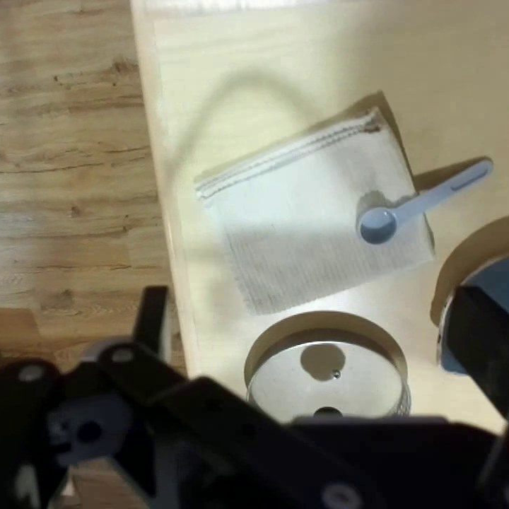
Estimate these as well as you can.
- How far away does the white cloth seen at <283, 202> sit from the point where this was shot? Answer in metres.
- about 0.558 m
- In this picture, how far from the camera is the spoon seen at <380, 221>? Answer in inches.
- about 21.6 in
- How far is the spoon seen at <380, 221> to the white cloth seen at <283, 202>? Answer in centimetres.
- about 10.4 cm
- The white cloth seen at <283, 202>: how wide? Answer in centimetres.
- about 21.2 cm
